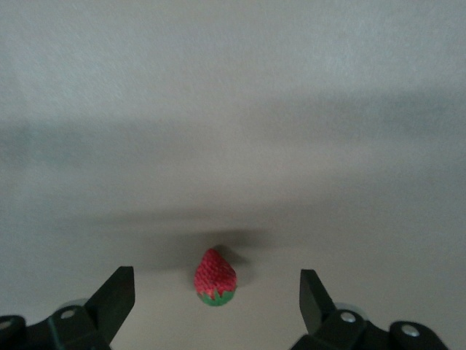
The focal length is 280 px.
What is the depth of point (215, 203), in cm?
20.6
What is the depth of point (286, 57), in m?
0.179
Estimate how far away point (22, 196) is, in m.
0.203
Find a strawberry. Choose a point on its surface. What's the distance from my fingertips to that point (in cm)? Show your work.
Where the fingertips would meet: at (217, 284), depth ≈ 16.4 cm
Strawberry: at (214, 277), depth ≈ 19.9 cm
Ahead = object depth − fingertip depth = 19.9 − 16.4 = 3.5 cm
Right of the fingertips ≈ -0.4 cm
Down from the fingertips ≈ 0.8 cm
Distance = √(ahead² + right² + down²) = √(3.5² + (-0.4)² + 0.8²) = 3.6 cm
